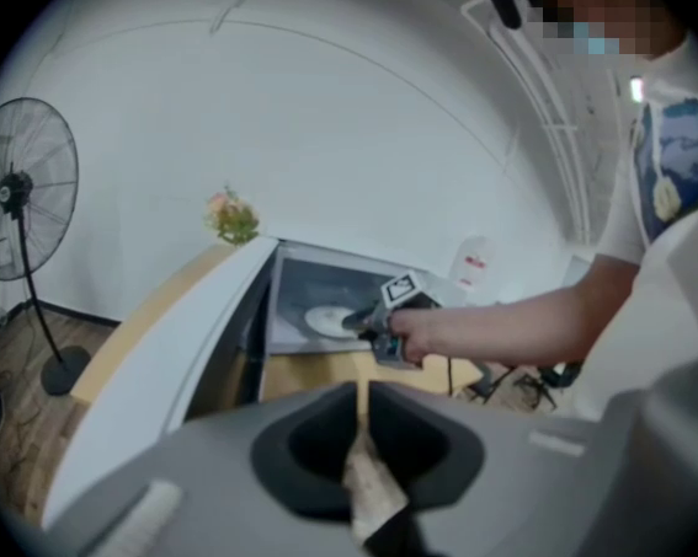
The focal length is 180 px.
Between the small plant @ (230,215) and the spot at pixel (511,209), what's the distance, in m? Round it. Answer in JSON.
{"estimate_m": 2.47}

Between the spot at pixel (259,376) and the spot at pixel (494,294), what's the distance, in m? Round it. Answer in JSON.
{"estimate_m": 2.62}

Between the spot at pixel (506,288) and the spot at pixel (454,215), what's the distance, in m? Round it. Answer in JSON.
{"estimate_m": 1.57}

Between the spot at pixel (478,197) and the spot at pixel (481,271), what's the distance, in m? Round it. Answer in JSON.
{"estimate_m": 0.67}

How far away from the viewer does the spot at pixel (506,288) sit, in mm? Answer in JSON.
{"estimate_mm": 2042}

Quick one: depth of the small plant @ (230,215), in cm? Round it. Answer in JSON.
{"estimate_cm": 44}

